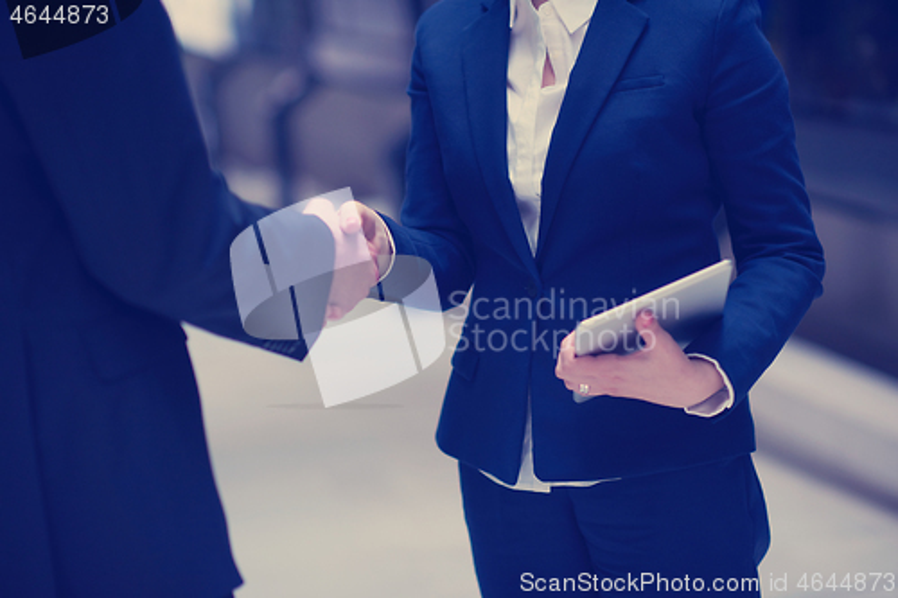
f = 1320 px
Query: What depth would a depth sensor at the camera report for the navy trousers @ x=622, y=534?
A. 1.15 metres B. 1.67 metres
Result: B. 1.67 metres
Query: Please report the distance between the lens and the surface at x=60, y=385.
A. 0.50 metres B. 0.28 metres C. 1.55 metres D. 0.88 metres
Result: C. 1.55 metres
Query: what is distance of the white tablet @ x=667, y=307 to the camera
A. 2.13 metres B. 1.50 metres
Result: B. 1.50 metres
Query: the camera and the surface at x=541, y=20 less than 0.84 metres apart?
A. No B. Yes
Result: A. No
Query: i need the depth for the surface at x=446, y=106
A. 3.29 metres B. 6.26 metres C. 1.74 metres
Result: C. 1.74 metres
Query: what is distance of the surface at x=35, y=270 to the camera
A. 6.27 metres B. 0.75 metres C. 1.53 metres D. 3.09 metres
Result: C. 1.53 metres
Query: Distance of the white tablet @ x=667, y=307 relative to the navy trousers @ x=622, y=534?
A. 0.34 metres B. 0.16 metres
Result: A. 0.34 metres
